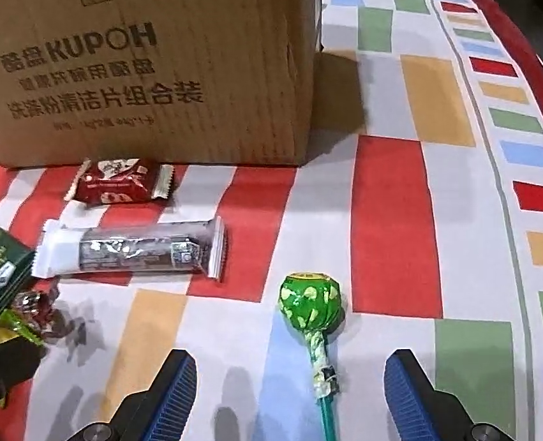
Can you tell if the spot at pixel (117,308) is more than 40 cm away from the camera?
nope
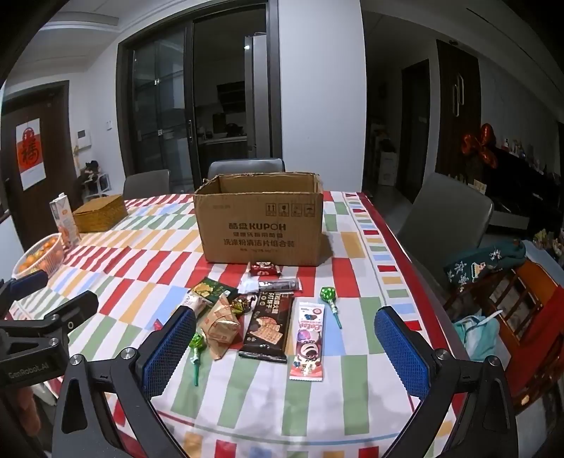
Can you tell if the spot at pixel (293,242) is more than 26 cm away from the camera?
yep
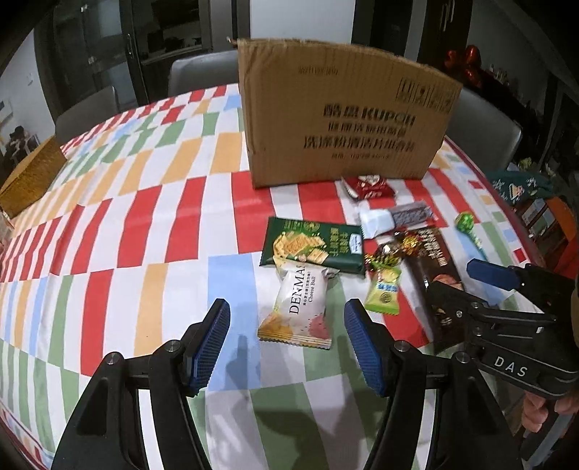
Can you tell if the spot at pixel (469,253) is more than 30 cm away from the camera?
nope
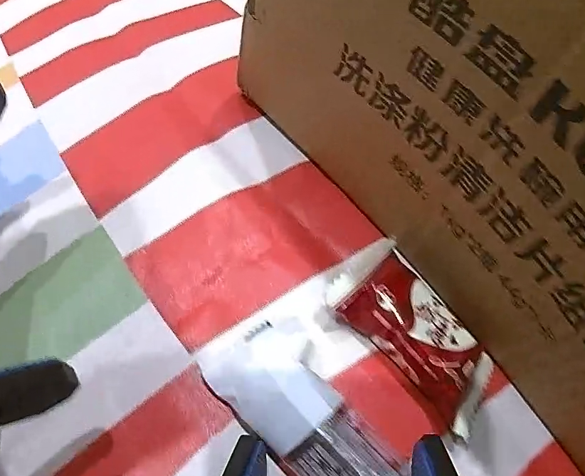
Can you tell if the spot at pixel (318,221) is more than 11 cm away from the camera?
yep
